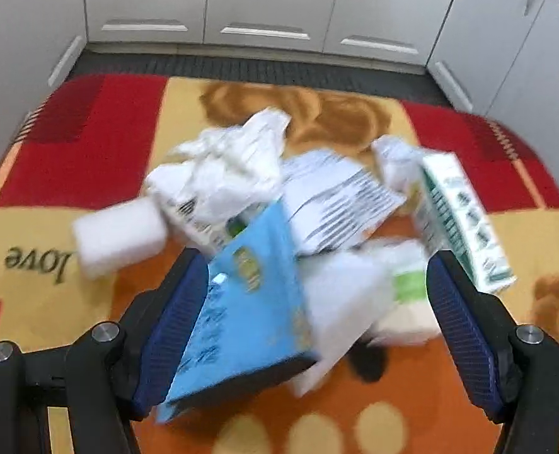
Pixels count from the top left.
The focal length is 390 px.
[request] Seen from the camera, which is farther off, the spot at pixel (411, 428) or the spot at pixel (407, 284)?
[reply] the spot at pixel (407, 284)
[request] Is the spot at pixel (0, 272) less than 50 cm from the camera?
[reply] yes
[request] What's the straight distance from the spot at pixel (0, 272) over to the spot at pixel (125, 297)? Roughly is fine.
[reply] around 10 cm
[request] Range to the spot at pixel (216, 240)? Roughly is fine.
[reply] around 24 cm
